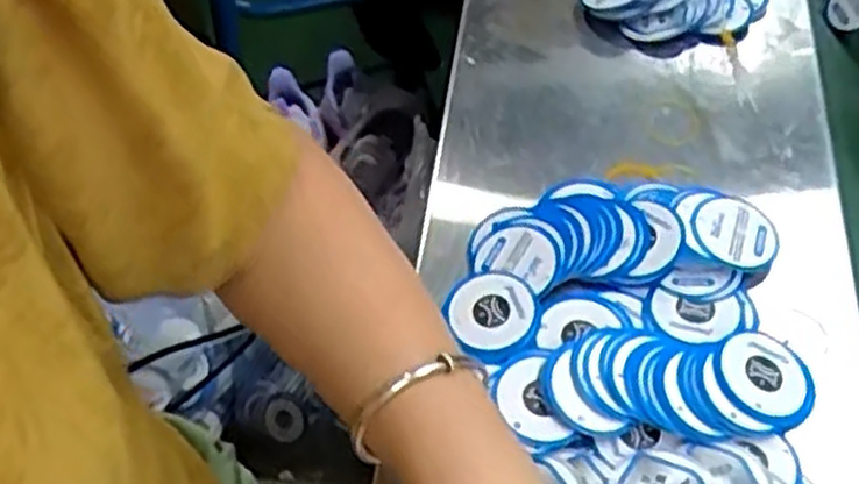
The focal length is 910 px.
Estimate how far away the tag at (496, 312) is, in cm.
47.5
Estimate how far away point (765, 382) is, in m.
0.441
